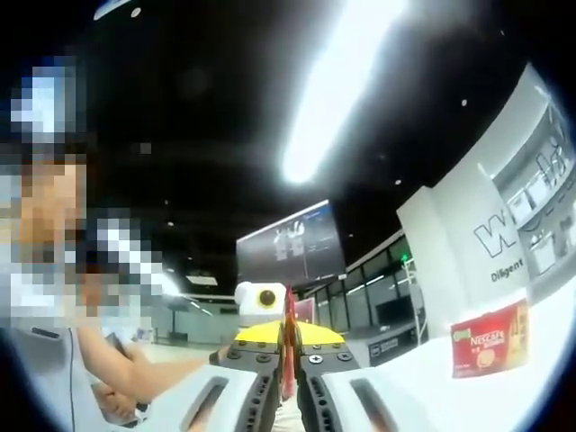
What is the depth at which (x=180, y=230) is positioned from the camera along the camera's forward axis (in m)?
2.883

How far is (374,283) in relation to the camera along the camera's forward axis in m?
3.843

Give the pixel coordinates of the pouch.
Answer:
[288, 346]

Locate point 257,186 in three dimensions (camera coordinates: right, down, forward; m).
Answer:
(-0.395, -0.591, 2.336)

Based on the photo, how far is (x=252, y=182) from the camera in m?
2.270

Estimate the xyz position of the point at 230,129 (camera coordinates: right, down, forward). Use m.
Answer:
(-0.594, -1.065, 1.666)

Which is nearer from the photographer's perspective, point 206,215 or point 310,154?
point 310,154

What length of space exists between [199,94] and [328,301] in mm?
5397

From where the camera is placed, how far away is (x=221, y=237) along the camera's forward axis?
3172mm

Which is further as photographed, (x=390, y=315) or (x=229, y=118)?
(x=390, y=315)

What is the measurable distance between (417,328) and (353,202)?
6.642 feet

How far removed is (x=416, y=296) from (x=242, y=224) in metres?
2.695

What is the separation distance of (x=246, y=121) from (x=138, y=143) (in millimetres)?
1349

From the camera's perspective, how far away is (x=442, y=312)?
5.692 ft

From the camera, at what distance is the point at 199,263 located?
389.2 cm

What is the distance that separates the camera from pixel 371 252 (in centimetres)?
395.8

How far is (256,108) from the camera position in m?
1.507

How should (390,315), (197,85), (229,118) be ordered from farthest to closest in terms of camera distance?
(390,315) > (229,118) > (197,85)
